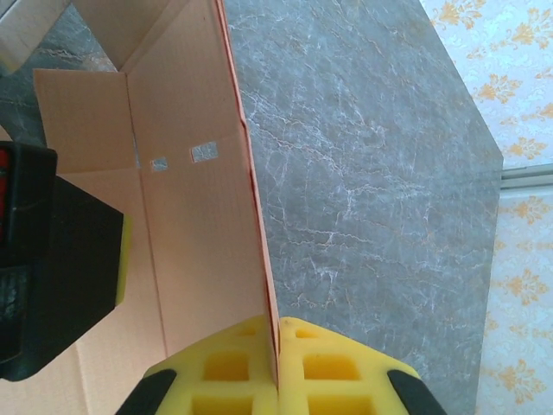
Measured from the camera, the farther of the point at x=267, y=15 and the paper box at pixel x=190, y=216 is the point at x=267, y=15.
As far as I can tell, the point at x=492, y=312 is twenty-one inches from the camera.
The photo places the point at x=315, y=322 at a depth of ten inches.
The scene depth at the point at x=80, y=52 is seven inches.
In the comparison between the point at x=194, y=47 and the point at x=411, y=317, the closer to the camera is the point at x=194, y=47.
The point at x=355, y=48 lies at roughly thirteen inches from the camera.
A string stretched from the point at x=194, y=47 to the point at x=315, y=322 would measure eight inches.
